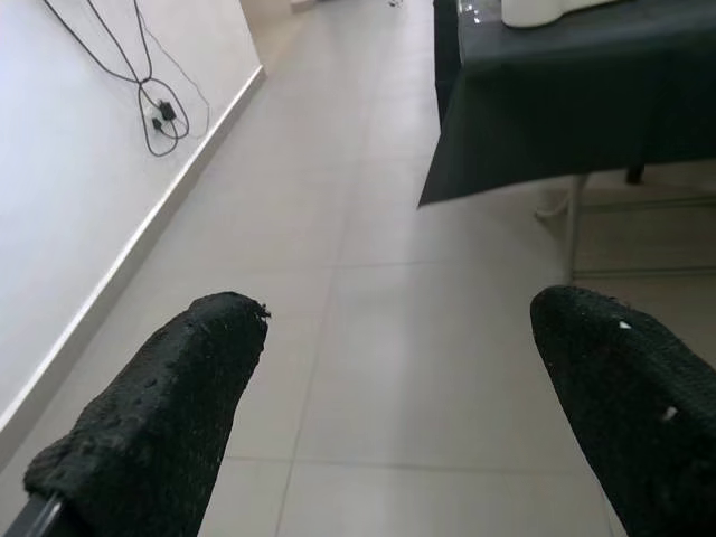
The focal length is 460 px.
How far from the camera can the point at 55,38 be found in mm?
1199

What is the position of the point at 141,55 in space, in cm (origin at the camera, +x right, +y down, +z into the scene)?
(-73.2, -71.3, 152.1)

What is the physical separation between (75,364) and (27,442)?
0.22m

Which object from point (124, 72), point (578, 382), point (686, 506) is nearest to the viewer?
point (686, 506)

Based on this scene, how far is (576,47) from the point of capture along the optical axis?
0.41 m

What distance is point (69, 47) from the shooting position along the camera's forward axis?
4.079 feet

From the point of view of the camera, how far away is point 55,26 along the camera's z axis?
120.0cm

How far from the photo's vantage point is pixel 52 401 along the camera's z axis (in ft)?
3.77

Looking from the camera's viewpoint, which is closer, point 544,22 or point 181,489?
point 181,489

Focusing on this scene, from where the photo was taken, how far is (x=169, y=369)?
6.7 centimetres

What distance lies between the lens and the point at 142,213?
153.3 cm

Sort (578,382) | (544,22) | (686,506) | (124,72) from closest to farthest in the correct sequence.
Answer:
1. (686,506)
2. (578,382)
3. (544,22)
4. (124,72)

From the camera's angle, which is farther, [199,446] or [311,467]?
[311,467]

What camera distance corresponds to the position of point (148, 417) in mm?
60

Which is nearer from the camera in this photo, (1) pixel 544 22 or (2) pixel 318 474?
(1) pixel 544 22

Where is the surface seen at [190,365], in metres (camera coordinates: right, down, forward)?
(-0.026, 0.015, 0.071)

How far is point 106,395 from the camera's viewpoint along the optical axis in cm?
6.5

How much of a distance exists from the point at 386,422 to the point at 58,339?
903 millimetres

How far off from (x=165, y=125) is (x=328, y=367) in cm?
114.0

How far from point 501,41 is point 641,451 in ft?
1.58

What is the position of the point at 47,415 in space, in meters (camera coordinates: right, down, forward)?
(-0.768, 0.365, 1.116)

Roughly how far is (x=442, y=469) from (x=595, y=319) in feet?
2.88

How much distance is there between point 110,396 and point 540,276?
117.9 cm
